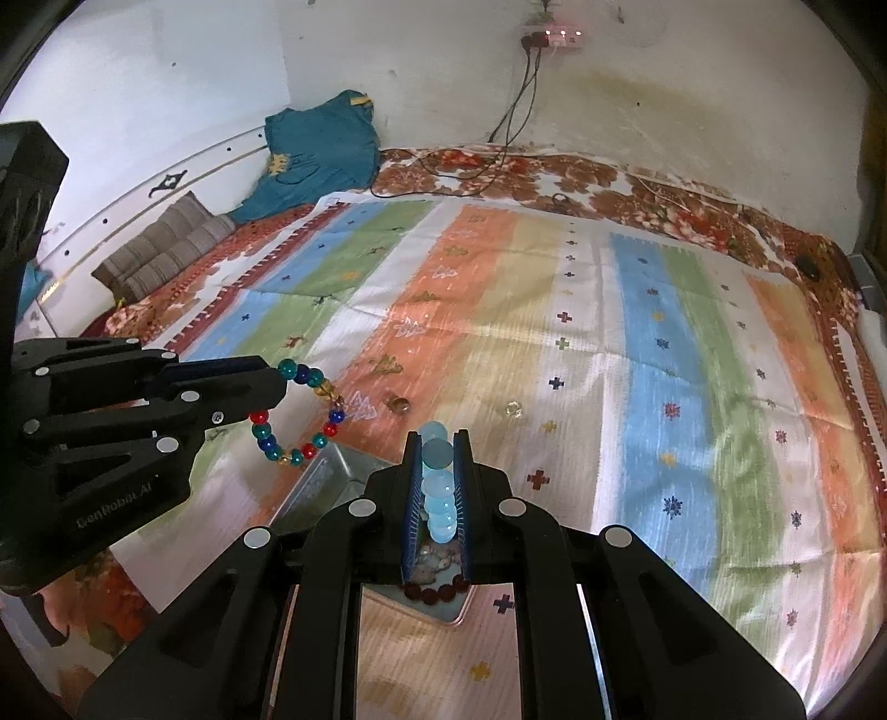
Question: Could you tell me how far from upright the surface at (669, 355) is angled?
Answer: 90°

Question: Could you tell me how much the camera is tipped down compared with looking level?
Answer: 47°

